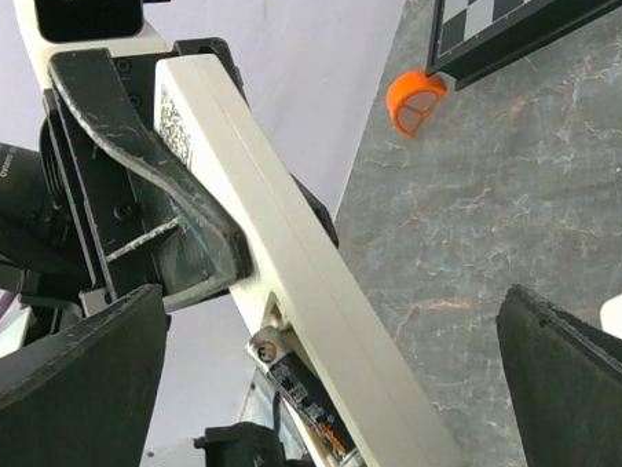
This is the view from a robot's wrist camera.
How far does the camera sit from the surface at x=330, y=391? around 0.134m
The surface at x=30, y=383: more than 0.18m from the lens or not? True or false? false
depth from camera for the surface at x=464, y=245 around 0.502m
